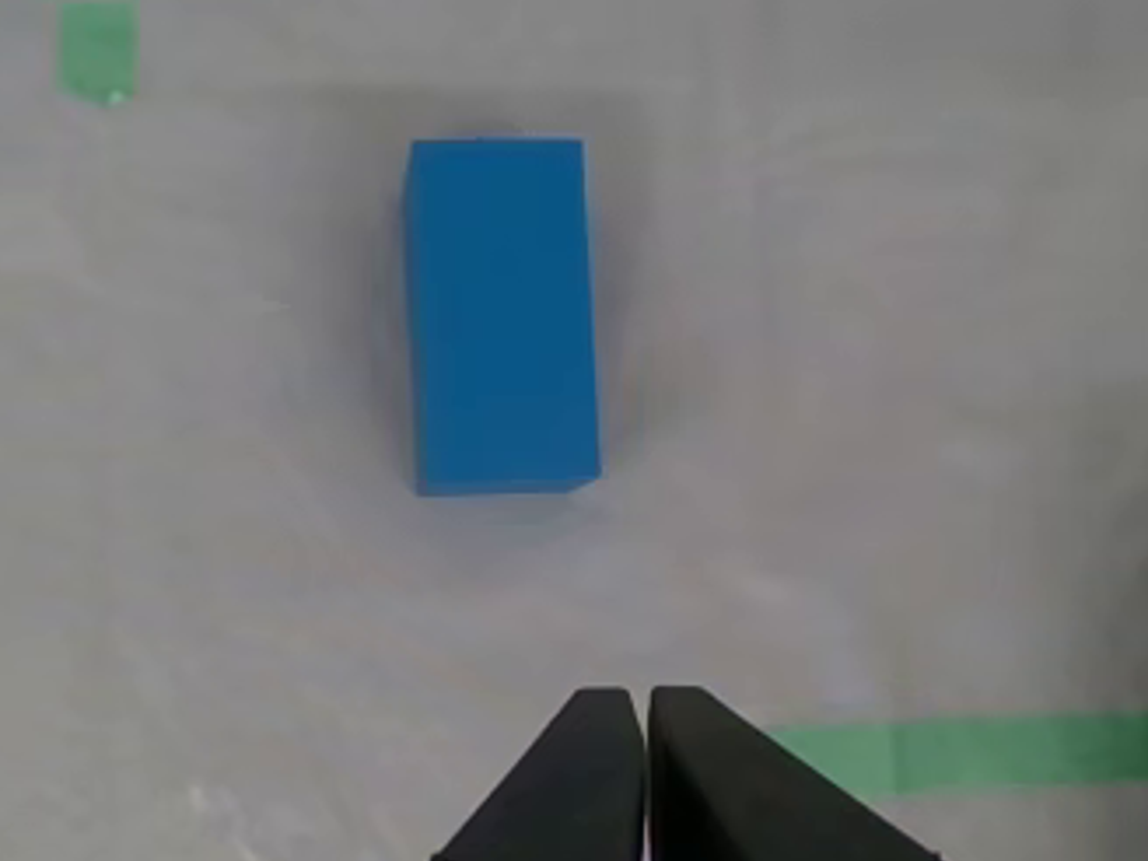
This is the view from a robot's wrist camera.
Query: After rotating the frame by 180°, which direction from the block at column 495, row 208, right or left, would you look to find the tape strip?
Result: left
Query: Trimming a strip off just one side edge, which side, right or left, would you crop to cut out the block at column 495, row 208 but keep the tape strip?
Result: left
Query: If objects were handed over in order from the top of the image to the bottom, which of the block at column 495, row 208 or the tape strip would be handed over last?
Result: the tape strip
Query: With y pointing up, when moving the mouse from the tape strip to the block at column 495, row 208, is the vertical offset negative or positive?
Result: positive
